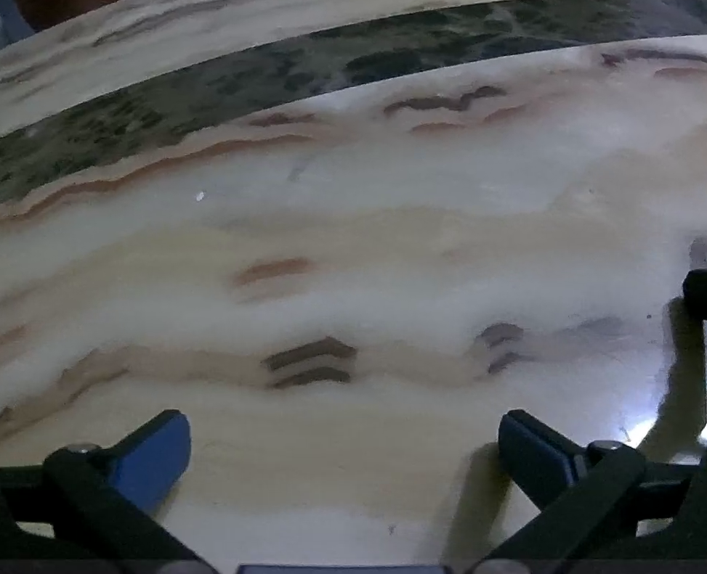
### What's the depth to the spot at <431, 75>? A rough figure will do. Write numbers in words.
three hundred sixteen millimetres

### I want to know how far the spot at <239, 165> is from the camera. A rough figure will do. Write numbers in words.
two hundred seventy millimetres

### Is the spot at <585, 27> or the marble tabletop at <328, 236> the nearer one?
the marble tabletop at <328, 236>

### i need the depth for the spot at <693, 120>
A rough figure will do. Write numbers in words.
two hundred seventy-one millimetres

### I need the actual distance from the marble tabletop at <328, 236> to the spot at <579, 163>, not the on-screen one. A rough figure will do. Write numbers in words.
one hundred thirty-one millimetres

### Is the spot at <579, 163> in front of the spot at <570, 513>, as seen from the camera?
nope

